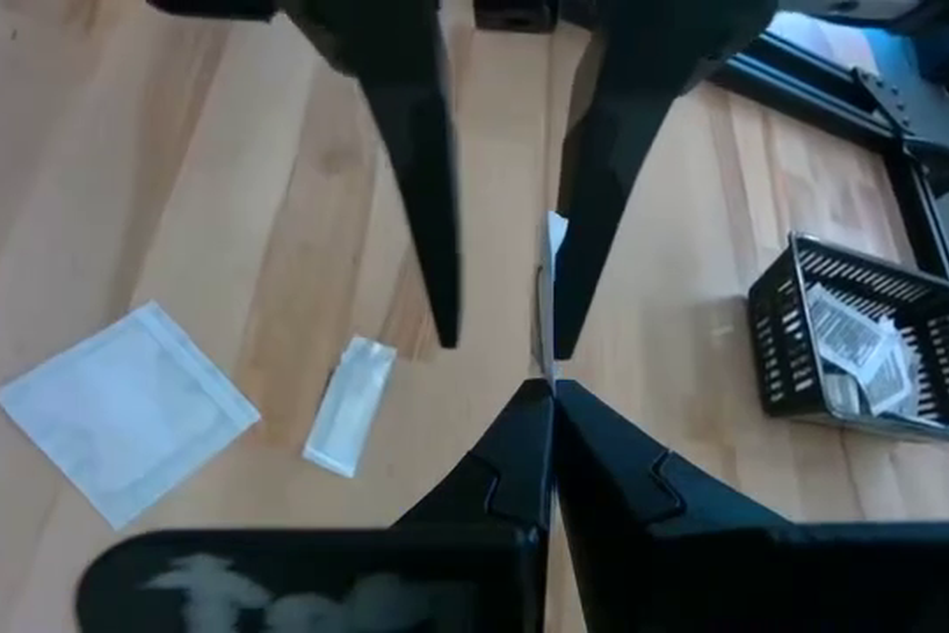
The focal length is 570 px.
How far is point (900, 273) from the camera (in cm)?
36.5
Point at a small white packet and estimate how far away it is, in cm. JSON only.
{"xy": [357, 385], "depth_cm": 25.1}
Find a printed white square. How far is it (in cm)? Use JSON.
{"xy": [130, 410], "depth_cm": 21.3}
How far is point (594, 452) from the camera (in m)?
0.076
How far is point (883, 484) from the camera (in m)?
0.357
